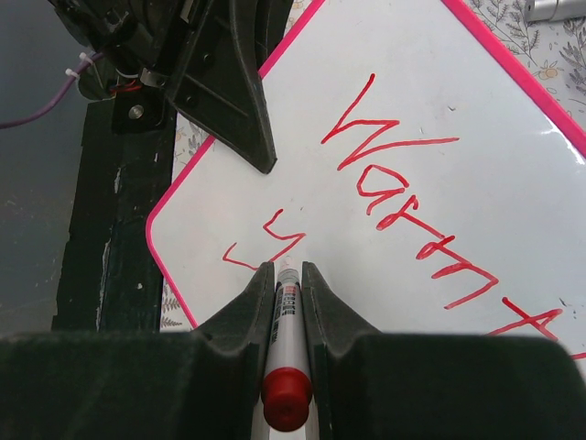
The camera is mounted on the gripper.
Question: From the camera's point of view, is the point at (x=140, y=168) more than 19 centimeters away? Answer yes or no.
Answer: yes

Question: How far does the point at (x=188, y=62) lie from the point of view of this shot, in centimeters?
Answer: 21.9 centimeters

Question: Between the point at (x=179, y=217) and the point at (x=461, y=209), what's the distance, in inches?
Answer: 8.0 inches

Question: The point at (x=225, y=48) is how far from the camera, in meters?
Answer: 0.218 meters

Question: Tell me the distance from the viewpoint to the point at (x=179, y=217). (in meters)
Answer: 0.284 meters

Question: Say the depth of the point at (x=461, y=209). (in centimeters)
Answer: 17.8 centimeters

